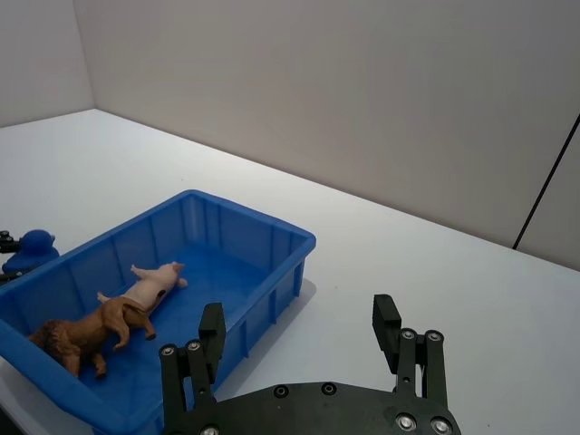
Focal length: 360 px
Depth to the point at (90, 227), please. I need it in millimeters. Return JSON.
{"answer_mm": 486}
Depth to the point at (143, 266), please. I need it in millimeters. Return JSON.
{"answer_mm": 398}
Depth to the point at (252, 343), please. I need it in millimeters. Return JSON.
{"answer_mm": 333}
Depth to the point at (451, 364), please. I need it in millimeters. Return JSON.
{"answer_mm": 334}
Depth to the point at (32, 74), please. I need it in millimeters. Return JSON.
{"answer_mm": 753}
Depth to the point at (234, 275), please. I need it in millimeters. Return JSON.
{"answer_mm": 413}
